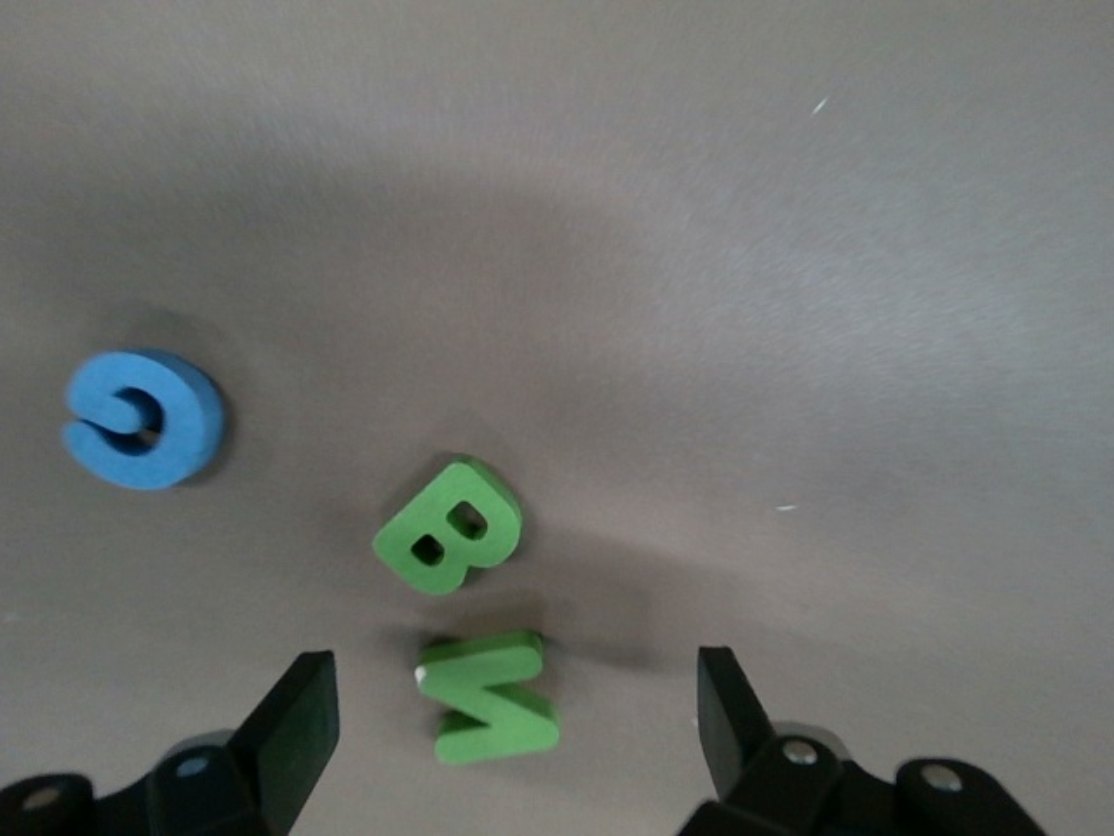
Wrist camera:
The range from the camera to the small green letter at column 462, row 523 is fifteen centimetres.
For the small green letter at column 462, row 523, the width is three centimetres.
